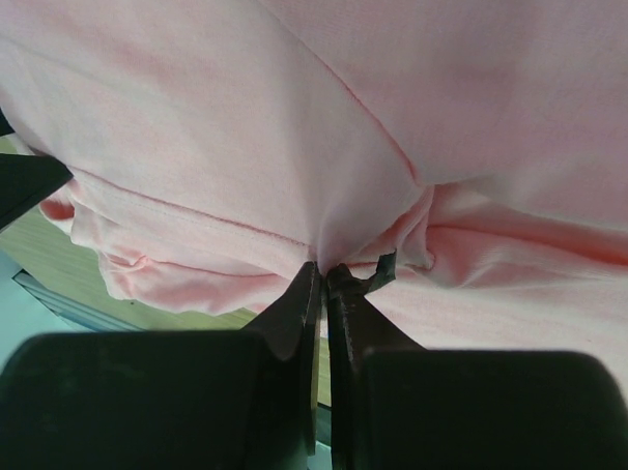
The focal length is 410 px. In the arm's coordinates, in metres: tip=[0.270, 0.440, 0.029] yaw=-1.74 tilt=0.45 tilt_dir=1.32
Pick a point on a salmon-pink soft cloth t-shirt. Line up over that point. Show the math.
Salmon-pink soft cloth t-shirt: at (250, 125)
Going straight down, the gripper lands at: (330, 262)
Gap right in the picture ≈ -0.026 m
Gap up in the picture ≈ 0.053 m
Picture right, in the arm's axes = (cos(yaw), sin(yaw)) = (cos(-1.74), sin(-1.74)) = (-0.168, -0.986)
Picture up, in the arm's axes = (-sin(yaw), cos(yaw)) = (0.986, -0.168)
Move = gap right * picture right + gap up * picture up = -0.026 * (-0.168, -0.986) + 0.053 * (0.986, -0.168) = (0.057, 0.017) m
New position = tip + move = (0.270, 0.440) + (0.057, 0.017) = (0.327, 0.457) m
Length of the move = sqrt(0.057^2 + 0.017^2) = 0.059 m
Lined up before the move (within 0.02 m)? 0.059 >= 0.02, so no
